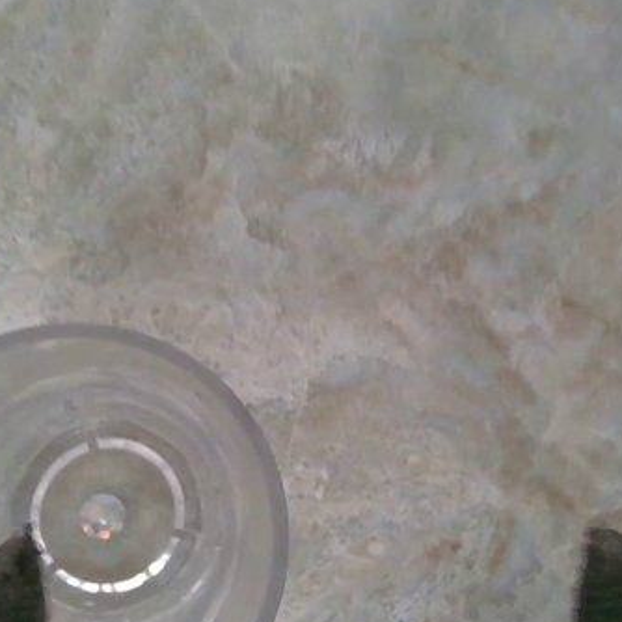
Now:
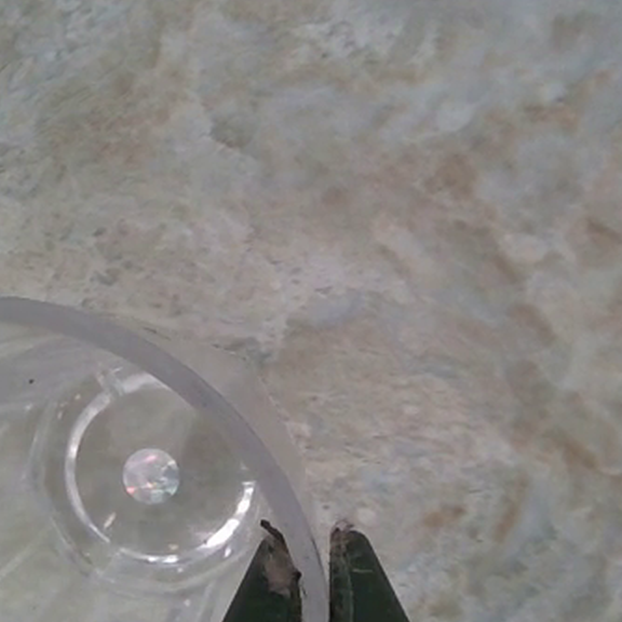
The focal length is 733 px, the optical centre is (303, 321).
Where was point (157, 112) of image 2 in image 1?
[203, 213]
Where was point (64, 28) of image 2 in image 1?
[129, 148]
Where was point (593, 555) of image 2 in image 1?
[575, 587]
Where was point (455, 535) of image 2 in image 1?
[453, 567]
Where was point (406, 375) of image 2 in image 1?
[409, 429]
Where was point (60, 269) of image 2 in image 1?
[124, 340]
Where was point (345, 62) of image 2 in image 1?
[356, 170]
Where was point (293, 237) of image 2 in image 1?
[313, 314]
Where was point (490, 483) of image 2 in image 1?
[483, 522]
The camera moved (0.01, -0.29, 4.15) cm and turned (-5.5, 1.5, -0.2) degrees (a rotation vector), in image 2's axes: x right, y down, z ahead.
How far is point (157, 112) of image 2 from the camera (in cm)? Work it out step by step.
In image 1: (203, 213)
Lens distortion: small
Corrected for the turn = (203, 213) rotated by (5.5, -1.5, 0.2) degrees = (182, 139)
Disparity in y = 139 - 112 = 27 px
Pixels from centre = 139 - 321 = -182 px
Depth = (focal length * move down - pixels from centre * move ahead) / disparity = (733 * (-0.29) - (-182) * 4.15) / 27 = (-212.57 - (-755.3)) / 27 = 542.73 / 27 = 20.1 cm
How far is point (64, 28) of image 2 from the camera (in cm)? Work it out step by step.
In image 1: (129, 148)
Lens distortion: small
Corrected for the turn = (129, 148) rotated by (5.5, -1.5, 0.2) degrees = (104, 70)
Disparity in y = 70 - 28 = 42 px
Pixels from centre = 70 - 321 = -251 px
Depth = (focal length * move down - pixels from centre * move ahead) / disparity = (733 * (-0.29) - (-251) * 4.15) / 42 = (-212.57 - (-1041.65)) / 42 = 829.08 / 42 = 19.7 cm
